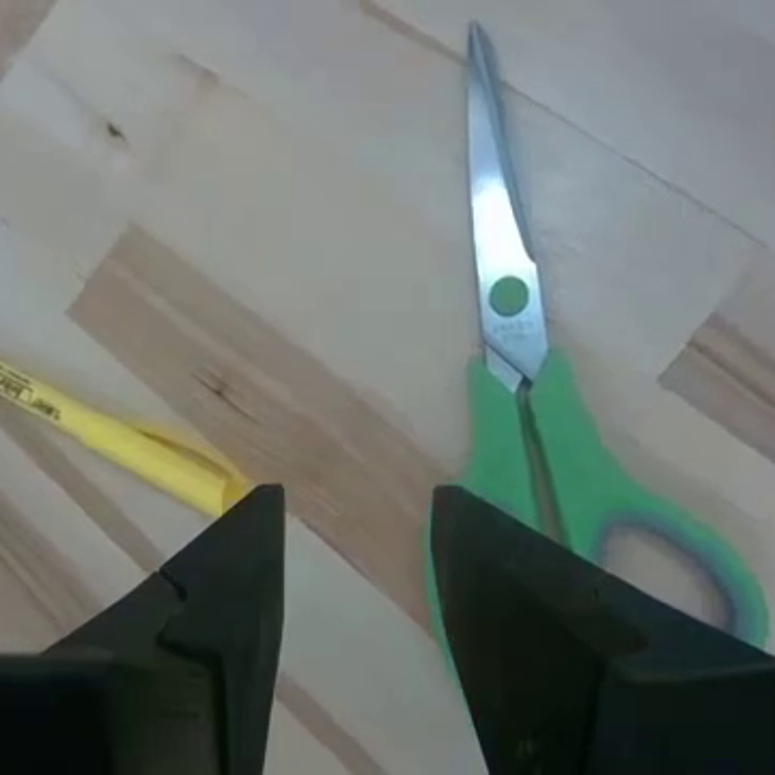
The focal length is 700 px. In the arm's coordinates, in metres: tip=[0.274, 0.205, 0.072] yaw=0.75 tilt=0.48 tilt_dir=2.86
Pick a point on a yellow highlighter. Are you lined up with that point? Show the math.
Yellow highlighter: at (67, 414)
Going straight down, the gripper lands at: (414, 472)
Error right in the image ~ -0.105 m
Error up in the image ~ 0.016 m
Image right, in the arm's axes = (cos(yaw), sin(yaw)) = (cos(0.75), sin(0.75)) = (0.732, 0.682)
Image up, in the arm's axes = (-sin(yaw), cos(yaw)) = (-0.682, 0.732)
Move = error right * image right + error up * image up = -0.105 * (0.732, 0.682) + 0.016 * (-0.682, 0.732) = (-0.088, -0.060) m
Target = tip + move = (0.274, 0.205) + (-0.088, -0.060) = (0.186, 0.145) m
Length of the move = sqrt((-0.088)**2 + (-0.060)**2) = 0.107 m
Lined up (within 0.02 m)? 0.107 >= 0.02, so no
